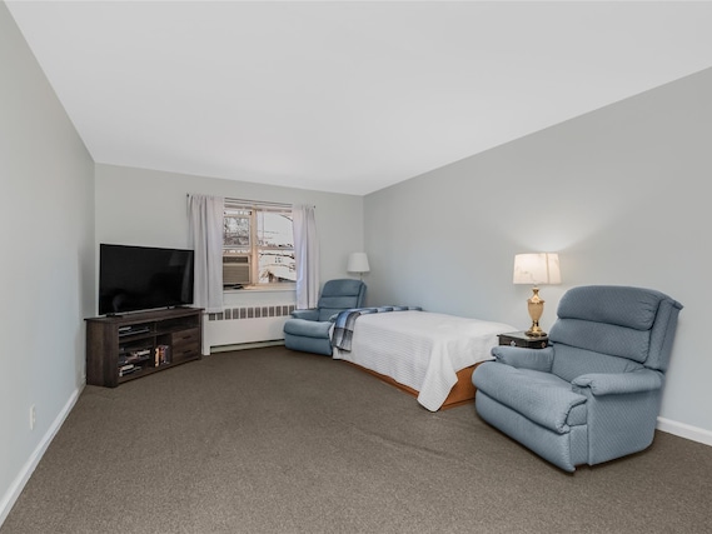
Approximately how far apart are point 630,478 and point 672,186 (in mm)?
1967

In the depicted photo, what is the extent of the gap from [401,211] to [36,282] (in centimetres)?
423

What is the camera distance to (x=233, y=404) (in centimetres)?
321

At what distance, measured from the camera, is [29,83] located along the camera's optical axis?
2236 millimetres

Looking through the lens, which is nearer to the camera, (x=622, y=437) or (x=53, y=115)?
(x=622, y=437)

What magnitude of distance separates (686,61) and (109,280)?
16.9 ft

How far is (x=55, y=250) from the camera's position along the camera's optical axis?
275 cm

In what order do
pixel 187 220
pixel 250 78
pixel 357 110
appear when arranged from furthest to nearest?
pixel 187 220
pixel 357 110
pixel 250 78

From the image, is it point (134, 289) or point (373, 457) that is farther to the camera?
point (134, 289)

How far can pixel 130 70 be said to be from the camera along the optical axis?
8.20 feet

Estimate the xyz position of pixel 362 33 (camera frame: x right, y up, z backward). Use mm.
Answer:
(37, 1309, -2084)

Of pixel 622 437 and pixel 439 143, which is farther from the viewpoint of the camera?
pixel 439 143

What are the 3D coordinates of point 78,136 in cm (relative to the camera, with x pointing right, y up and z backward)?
(-264, 124, -361)

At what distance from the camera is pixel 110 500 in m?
1.88

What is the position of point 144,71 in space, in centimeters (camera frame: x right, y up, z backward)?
(-140, 130, -251)

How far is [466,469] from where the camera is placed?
2.13 meters

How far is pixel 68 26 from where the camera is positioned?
206cm

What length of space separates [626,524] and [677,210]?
2086mm

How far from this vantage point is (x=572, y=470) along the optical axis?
2.01 metres

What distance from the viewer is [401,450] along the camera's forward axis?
2366 millimetres

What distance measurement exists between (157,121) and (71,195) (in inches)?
37.8

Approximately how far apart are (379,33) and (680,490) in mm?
2920

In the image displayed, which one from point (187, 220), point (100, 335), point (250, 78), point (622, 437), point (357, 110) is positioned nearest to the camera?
point (622, 437)
